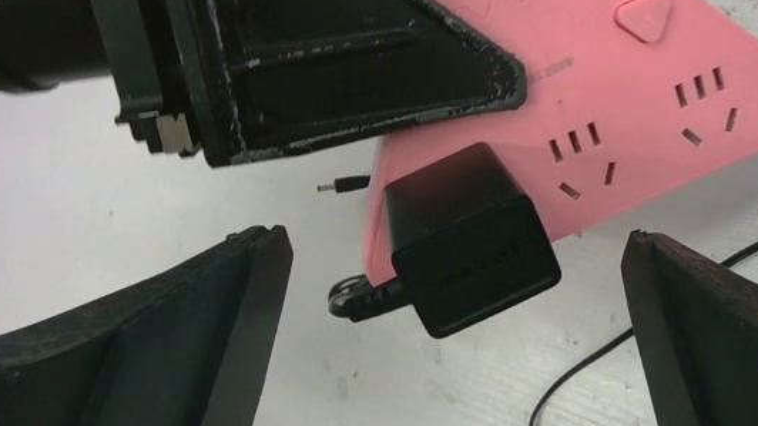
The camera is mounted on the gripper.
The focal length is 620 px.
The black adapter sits 0.142 meters from the camera.
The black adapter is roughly 0.034 meters across.
